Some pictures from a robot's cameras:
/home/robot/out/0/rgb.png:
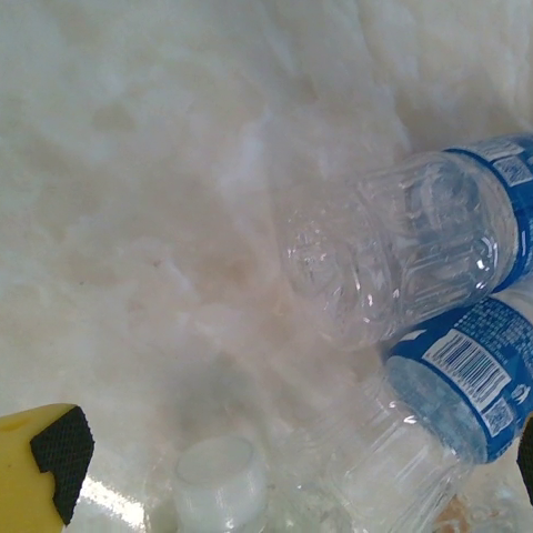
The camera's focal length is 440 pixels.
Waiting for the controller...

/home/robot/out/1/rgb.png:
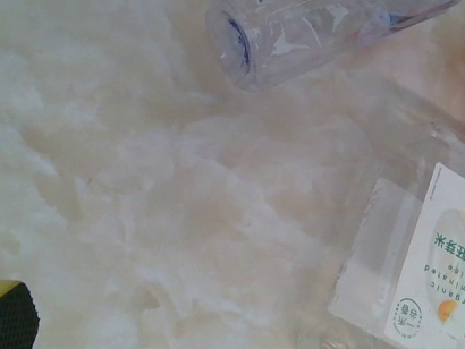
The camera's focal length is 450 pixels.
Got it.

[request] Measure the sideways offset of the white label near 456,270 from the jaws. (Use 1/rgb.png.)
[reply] Right by 0.096 m.
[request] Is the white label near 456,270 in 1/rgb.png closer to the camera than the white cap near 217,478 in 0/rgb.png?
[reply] No.
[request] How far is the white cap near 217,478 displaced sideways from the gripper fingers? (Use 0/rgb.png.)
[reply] Left by 0.030 m.
